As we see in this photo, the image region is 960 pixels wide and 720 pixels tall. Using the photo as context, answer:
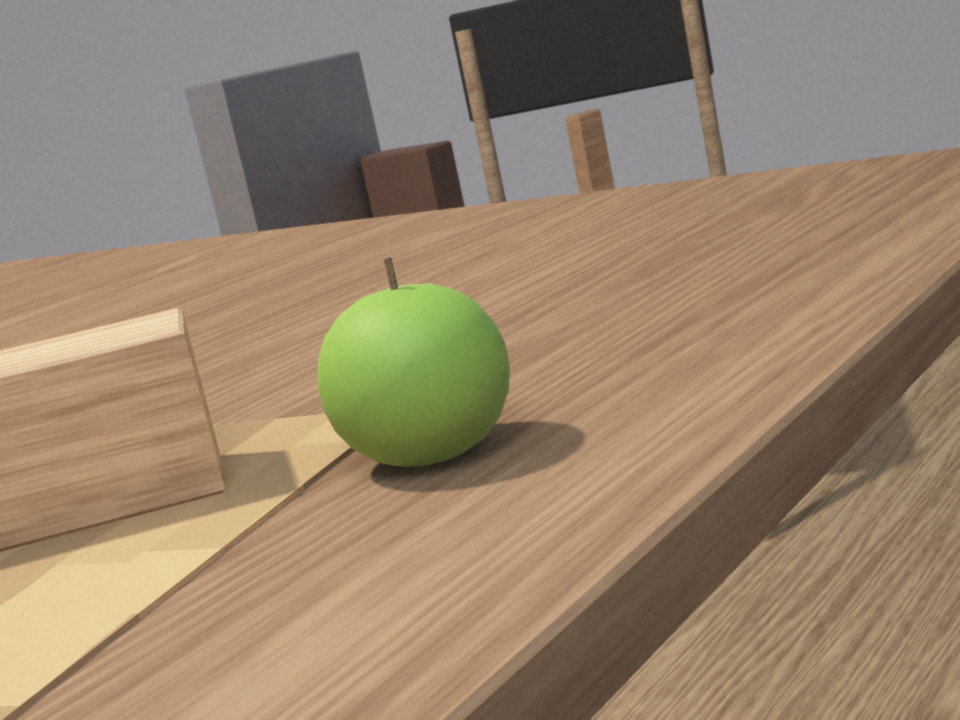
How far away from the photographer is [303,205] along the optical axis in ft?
8.09

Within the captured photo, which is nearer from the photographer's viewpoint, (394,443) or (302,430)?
(394,443)

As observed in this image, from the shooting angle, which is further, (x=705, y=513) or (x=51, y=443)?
(x=51, y=443)

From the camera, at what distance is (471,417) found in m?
0.42

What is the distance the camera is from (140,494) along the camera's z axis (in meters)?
0.45

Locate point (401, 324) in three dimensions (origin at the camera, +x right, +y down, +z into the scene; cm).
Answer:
(-2.4, -1.1, 41.9)

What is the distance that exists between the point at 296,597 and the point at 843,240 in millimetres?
380

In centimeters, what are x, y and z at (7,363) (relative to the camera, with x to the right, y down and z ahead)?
(-15.1, 0.1, 44.8)

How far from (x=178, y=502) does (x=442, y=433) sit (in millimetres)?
94

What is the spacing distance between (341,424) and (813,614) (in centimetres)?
151.3

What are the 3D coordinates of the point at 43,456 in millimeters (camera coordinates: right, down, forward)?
(-137, 30, 439)

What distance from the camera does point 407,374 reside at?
1.359 feet

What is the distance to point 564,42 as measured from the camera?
7.673 ft

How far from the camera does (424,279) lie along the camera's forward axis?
782mm

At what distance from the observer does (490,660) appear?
299 mm

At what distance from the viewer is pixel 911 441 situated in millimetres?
2374

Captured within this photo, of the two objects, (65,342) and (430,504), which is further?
(65,342)

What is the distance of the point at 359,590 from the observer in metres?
0.35

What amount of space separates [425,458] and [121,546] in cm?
9.6

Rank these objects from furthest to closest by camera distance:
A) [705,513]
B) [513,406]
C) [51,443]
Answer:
[513,406] → [51,443] → [705,513]

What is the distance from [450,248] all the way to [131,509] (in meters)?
0.45

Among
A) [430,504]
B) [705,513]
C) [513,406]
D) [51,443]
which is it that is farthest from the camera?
[513,406]

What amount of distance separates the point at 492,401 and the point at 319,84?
7.097 ft
